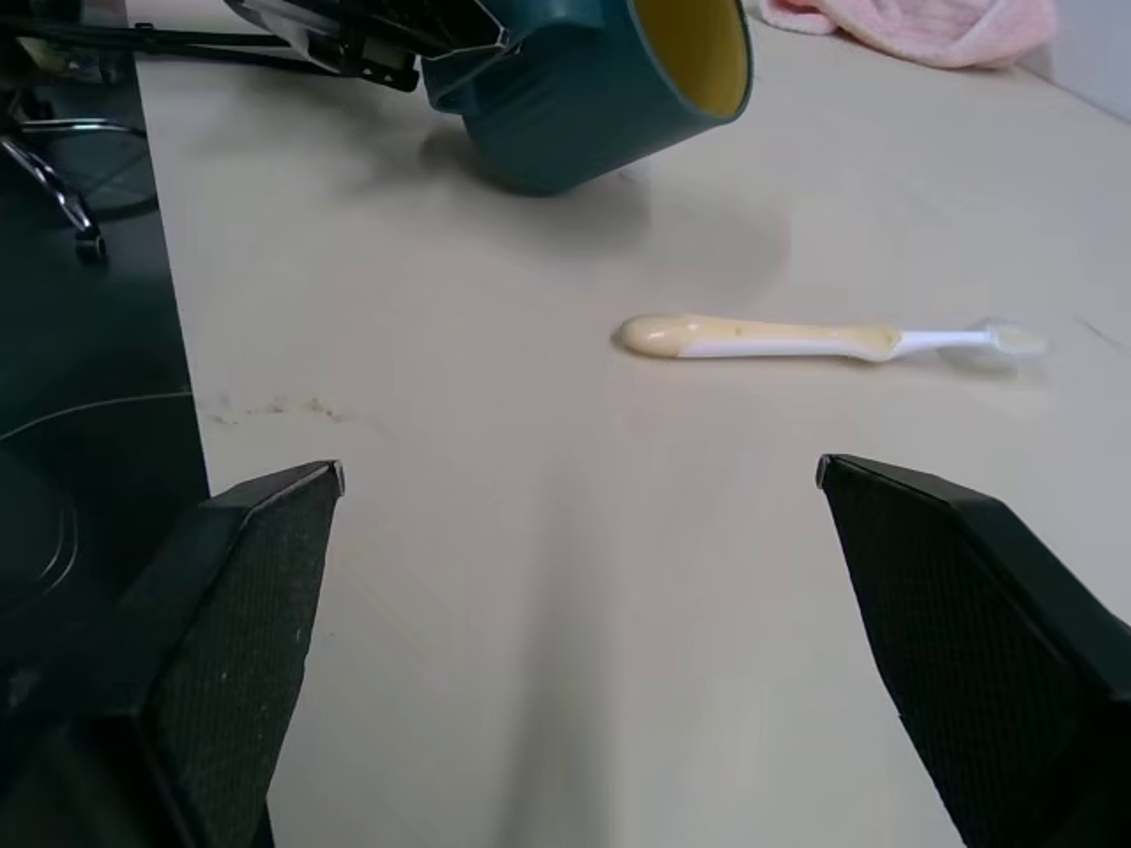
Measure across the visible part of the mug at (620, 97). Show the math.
Physical size ≈ 12.3 cm
Edge pixels: (430, 97), (748, 97)
Size in pixels = 748 - 430 = 318 px
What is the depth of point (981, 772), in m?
0.068
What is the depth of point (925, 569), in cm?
7.8
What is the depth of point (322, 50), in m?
0.252
